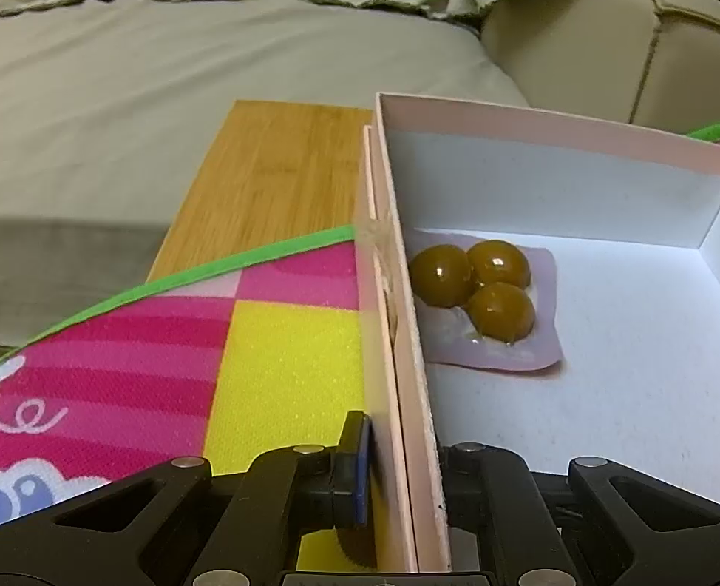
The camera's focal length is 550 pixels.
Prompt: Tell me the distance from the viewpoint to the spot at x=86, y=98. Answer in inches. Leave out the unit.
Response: 20.5

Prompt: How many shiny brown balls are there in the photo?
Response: There are three shiny brown balls.

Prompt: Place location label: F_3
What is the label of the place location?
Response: The place location label is F_3.

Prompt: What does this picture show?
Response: A black gripper holds the wall of an open pink and white box with a small food-like item inside, beside a colourful cloth on a wooden surface.

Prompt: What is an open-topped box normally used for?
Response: Holding or storing things

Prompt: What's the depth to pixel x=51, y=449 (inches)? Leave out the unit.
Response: 6.1

